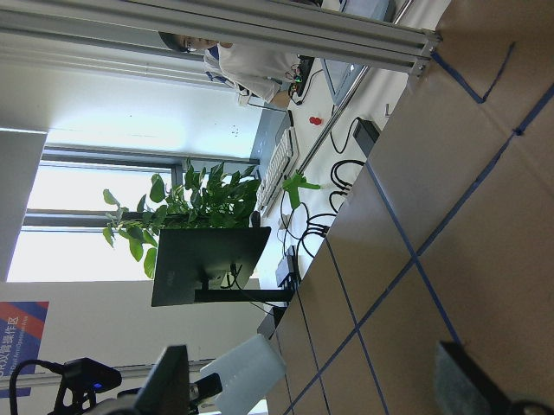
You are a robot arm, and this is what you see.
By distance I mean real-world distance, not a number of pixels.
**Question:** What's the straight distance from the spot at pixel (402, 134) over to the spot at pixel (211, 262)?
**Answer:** roughly 0.74 m

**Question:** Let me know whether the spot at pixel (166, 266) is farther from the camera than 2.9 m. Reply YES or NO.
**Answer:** NO.

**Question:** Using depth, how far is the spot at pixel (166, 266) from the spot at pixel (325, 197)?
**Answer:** Around 0.52 m, point to point.

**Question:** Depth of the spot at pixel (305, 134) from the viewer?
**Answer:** Roughly 1.29 m from the viewpoint.

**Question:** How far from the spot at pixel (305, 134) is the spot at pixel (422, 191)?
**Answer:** 0.70 m

